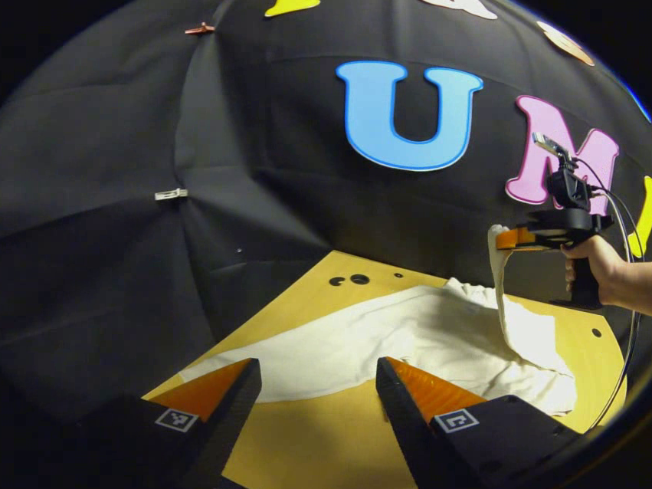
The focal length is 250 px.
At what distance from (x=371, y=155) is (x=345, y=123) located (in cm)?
11.4

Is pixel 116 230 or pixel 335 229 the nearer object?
pixel 116 230

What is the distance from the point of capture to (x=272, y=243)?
79.1cm

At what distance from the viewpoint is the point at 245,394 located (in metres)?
0.106

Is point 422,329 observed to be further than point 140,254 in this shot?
No

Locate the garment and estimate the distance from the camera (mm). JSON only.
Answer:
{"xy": [396, 339], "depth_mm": 439}

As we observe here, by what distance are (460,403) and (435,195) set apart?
0.560 m

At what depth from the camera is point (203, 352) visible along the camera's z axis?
734mm

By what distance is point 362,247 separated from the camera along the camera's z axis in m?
0.749

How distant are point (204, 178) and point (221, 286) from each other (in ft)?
1.305

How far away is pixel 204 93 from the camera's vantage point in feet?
1.766

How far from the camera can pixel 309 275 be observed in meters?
0.672

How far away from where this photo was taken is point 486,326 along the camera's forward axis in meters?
0.473

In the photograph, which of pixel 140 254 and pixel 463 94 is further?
pixel 140 254

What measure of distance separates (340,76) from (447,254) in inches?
23.82

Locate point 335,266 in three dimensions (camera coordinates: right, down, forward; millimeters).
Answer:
(28, 75, 737)

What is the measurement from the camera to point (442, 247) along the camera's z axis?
62.5 centimetres

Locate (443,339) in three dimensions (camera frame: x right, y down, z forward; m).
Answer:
(0.257, 0.228, 0.449)
